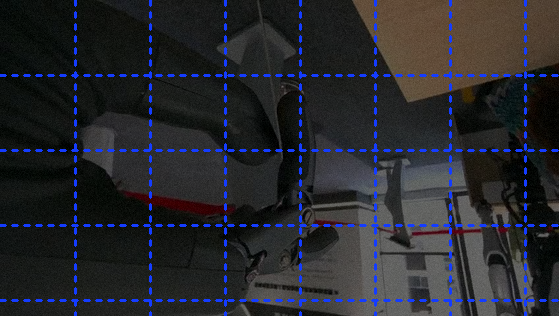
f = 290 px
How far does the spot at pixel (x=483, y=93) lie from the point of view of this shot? 2.8 ft.
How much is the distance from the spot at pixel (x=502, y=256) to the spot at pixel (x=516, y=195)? 1.1 ft.
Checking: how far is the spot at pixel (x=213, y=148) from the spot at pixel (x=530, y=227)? 8.3 ft.
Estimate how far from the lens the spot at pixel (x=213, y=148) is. 9.7 ft.
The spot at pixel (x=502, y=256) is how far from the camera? 4.7 ft.
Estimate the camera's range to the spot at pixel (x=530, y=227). 4.6 ft.
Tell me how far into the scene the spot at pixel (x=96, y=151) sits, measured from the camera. 7.5 ft.
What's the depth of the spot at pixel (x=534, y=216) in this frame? 4.5 ft.
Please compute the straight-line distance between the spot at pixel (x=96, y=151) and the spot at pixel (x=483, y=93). 8.4 ft.
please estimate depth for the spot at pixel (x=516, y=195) 5.0 ft.
